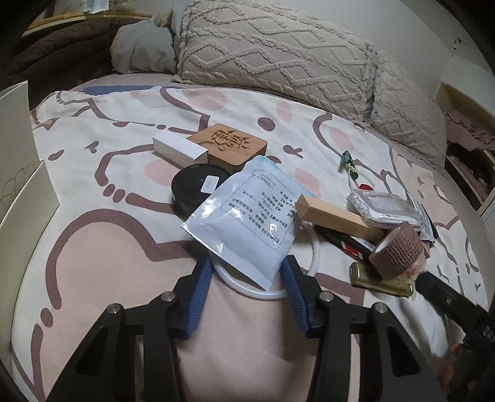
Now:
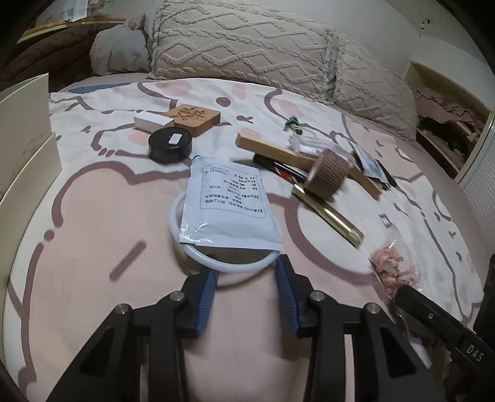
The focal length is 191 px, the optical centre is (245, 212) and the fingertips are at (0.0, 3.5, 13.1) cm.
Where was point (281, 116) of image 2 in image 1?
[332, 149]
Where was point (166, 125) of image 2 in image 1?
[197, 159]
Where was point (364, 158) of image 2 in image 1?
[417, 208]
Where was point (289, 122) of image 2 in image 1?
[344, 161]
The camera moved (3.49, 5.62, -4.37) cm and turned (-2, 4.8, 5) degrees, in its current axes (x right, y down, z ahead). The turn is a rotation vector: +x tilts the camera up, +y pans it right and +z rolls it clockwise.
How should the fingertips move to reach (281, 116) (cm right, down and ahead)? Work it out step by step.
In image 1: (332, 149)
Lens distortion: too large to triangulate
Estimated depth ≈ 29.1 cm
Right of the camera ≈ 6.1 cm
Down from the camera ≈ -16.4 cm
Offset = (right, down, depth) - fingertips = (6.1, -16.4, 29.1) - (0.0, 3.5, 13.1) = (6.1, -19.9, 16.0) cm
Would the fingertips close on that exact spot? no
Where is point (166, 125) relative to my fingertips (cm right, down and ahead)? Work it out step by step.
In image 1: (197, 159)
Lens distortion: too large to triangulate
Estimated depth ≈ 19.6 cm
Right of the camera ≈ -9.4 cm
Down from the camera ≈ -10.4 cm
Offset = (right, down, depth) - fingertips = (-9.4, -10.4, 19.6) - (0.0, 3.5, 13.1) = (-9.4, -13.9, 6.5) cm
Would the fingertips close on that exact spot? no
